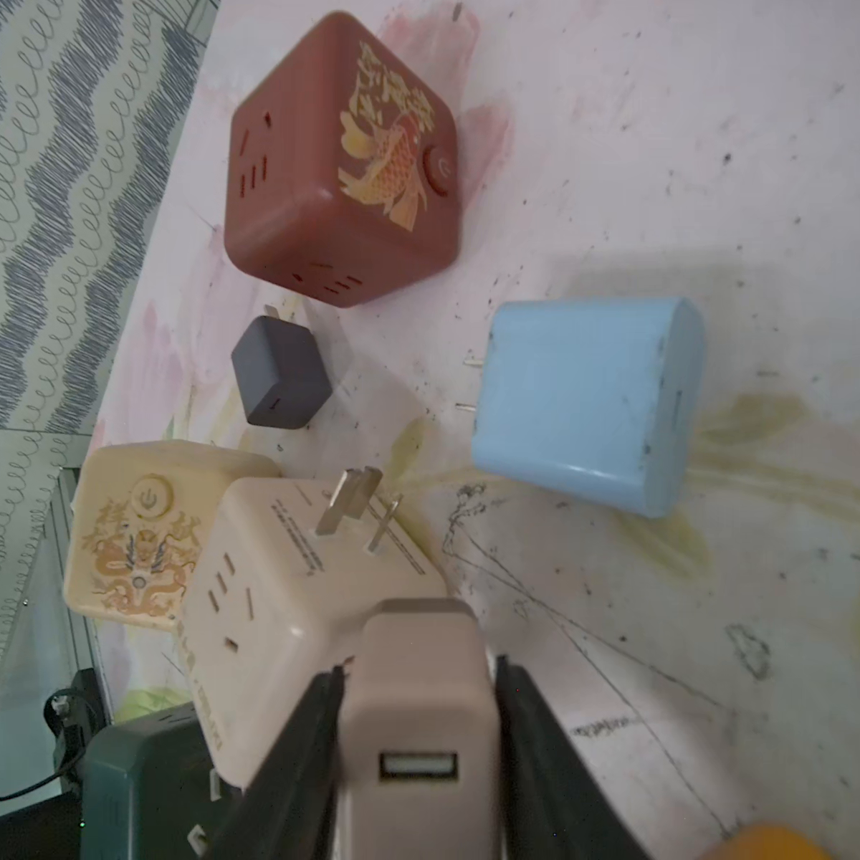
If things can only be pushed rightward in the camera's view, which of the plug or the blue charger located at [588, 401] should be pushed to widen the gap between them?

the blue charger

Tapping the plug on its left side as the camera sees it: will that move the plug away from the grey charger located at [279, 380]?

yes

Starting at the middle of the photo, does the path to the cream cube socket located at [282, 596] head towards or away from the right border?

away from

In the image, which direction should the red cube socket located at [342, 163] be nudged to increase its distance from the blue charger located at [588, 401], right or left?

left

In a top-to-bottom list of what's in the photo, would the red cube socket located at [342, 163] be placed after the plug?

no

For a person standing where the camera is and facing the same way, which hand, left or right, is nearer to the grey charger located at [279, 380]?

left

